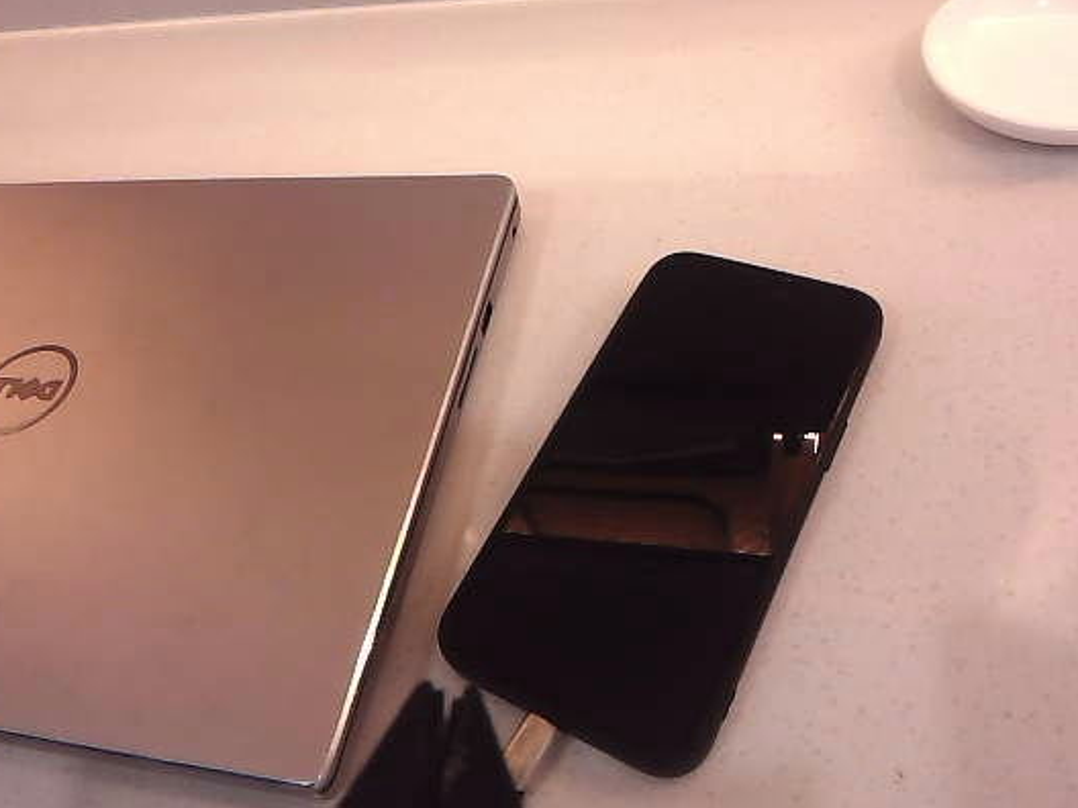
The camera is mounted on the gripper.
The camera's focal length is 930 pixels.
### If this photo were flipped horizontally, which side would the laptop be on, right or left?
right

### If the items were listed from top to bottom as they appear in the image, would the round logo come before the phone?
yes

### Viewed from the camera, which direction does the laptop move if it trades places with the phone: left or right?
right

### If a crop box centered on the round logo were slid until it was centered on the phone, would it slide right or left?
right

